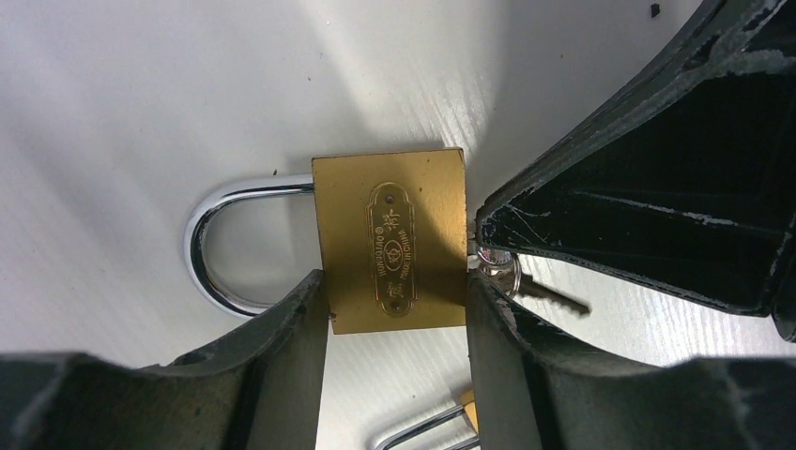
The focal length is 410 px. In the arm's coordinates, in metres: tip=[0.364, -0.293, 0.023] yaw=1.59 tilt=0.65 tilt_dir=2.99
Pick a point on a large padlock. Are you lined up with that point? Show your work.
Large padlock: pixel (390, 210)
Spot straight below the gripper: (399, 276)
Error right in the image ≈ -0.003 m
Error up in the image ≈ 0.026 m
Image right, in the arm's axes = (cos(yaw), sin(yaw)) = (cos(1.59), sin(1.59)) = (-0.019, 1.000)
Image up, in the arm's axes = (-sin(yaw), cos(yaw)) = (-1.000, -0.019)
Move = error right · image right + error up · image up = -0.003 · (-0.019, 1.000) + 0.026 · (-1.000, -0.019) = (-0.026, -0.003) m
Target = tip + move = (0.364, -0.293) + (-0.026, -0.003) = (0.338, -0.296) m
Length of the move = √((-0.026)² + (-0.003)²) = 0.026 m
Lined up (within 0.02 m)? 0.026 ≥ 0.02, so no
